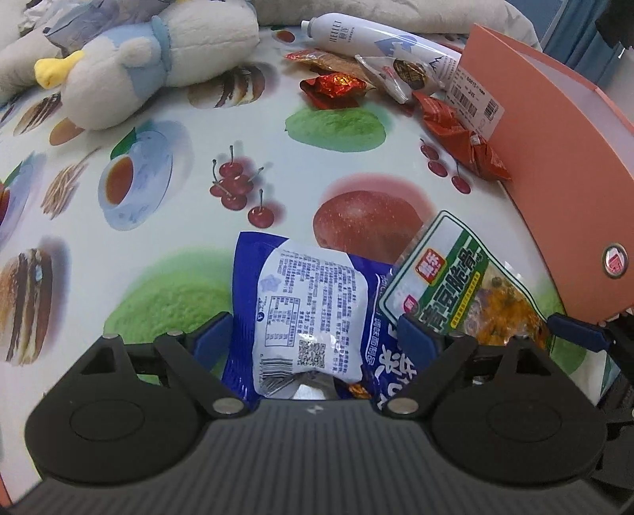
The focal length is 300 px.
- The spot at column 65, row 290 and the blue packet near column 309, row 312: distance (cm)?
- roughly 17.2 cm
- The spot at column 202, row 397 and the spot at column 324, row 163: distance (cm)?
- roughly 20.3 cm
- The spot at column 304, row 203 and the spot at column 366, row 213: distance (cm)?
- roughly 4.5 cm
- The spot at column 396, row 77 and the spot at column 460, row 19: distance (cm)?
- roughly 36.0 cm
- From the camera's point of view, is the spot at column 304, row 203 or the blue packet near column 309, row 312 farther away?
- The more distant is the spot at column 304, row 203.
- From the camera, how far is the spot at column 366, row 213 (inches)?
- Approximately 8.3 in.
